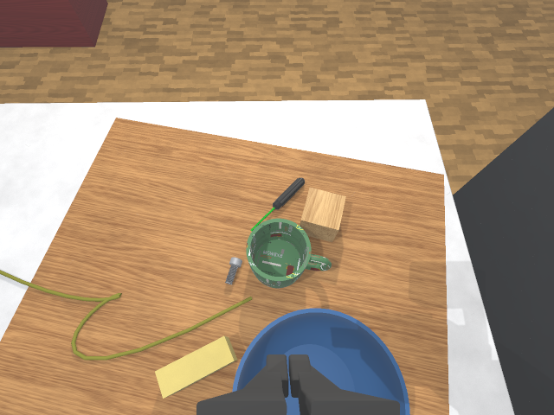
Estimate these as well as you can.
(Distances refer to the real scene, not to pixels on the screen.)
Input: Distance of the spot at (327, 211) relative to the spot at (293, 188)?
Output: 7 cm
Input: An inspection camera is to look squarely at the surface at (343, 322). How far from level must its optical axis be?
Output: 7°
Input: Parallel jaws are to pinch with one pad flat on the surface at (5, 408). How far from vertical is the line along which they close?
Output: 0°
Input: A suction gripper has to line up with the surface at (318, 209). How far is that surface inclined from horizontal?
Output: 0°
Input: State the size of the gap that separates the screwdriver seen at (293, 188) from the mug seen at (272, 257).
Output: 2 cm
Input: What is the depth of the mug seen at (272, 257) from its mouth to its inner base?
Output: 6 cm
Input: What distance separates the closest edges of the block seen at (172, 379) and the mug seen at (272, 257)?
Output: 7 cm
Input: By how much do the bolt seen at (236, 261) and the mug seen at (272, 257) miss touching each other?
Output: 1 cm
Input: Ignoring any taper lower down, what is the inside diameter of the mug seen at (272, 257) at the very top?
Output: 7 cm
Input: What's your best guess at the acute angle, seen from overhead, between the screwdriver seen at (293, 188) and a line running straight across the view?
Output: 48°
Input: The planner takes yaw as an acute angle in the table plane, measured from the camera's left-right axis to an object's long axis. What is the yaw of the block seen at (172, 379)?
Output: 26°
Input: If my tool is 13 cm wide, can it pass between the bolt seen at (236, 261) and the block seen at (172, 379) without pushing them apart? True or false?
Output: false
